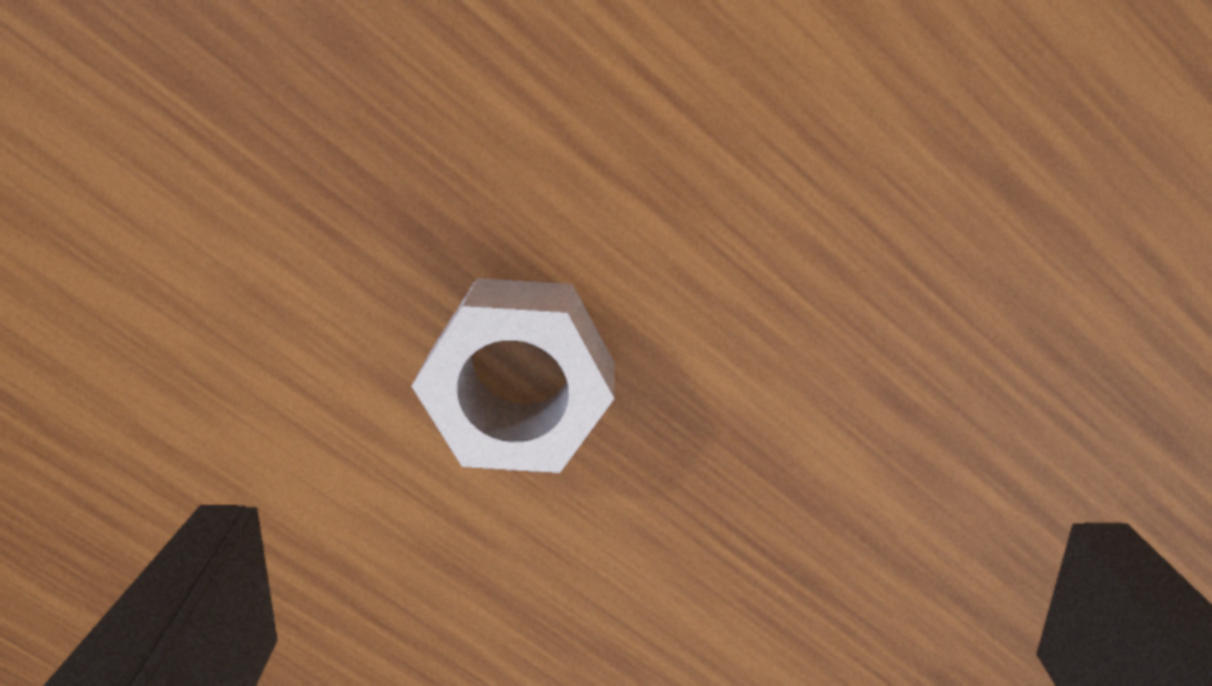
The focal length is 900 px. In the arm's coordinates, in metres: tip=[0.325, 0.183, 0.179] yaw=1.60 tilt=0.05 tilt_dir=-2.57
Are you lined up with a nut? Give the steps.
Nut: pixel (500, 420)
Spot straight below the gripper: (642, 263)
Error right in the picture ≈ -0.032 m
Error up in the picture ≈ -0.036 m
Picture right, in the arm's axes = (cos(yaw), sin(yaw)) = (cos(1.60), sin(1.60)) = (-0.029, 1.000)
Picture up, in the arm's axes = (-sin(yaw), cos(yaw)) = (-1.000, -0.029)
Move = error right × picture right + error up × picture up = -0.032 × (-0.029, 1.000) + (-0.036) × (-1.000, -0.029) = (0.037, -0.031) m
Goal = tip + move = (0.325, 0.183) + (0.037, -0.031) = (0.362, 0.152) m
Length of the move = √(0.037² + (-0.031)²) = 0.048 m
Lined up (within 0.02 m)? 0.048 ≥ 0.02, so no
